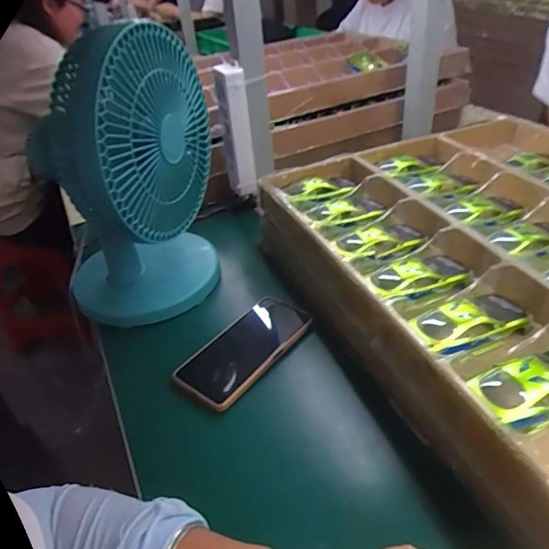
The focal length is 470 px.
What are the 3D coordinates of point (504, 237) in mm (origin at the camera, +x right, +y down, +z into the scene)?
(259, -41, 528)

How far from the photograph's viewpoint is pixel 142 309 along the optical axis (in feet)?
1.917

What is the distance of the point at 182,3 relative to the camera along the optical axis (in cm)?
219.3

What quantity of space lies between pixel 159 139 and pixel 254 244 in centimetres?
24.9

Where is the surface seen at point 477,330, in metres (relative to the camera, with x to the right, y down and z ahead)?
(0.181, 0.049, 0.418)

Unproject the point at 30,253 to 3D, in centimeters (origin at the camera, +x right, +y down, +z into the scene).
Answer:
(-76.0, -6.5, 146.5)

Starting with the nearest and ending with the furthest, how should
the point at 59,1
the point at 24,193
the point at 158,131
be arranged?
the point at 158,131, the point at 59,1, the point at 24,193

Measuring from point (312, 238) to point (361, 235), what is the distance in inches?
2.29

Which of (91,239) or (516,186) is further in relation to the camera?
(91,239)

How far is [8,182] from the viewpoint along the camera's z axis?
122.8 centimetres

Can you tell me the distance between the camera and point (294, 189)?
66.9 cm

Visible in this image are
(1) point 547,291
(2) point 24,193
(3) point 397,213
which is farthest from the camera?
(2) point 24,193

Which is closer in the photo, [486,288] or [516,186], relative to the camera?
[486,288]

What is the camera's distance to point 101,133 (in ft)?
1.386

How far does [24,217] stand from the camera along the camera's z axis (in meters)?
1.296

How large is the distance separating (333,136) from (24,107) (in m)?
0.768

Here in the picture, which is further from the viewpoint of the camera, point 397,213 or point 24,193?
point 24,193

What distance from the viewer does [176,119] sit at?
53.4 cm

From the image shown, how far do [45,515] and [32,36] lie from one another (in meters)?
1.052

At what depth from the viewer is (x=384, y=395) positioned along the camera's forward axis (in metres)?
0.475

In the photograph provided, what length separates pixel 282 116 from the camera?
33.64 inches

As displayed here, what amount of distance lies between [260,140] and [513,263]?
18.00 inches

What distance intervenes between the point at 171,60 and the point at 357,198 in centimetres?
29.5
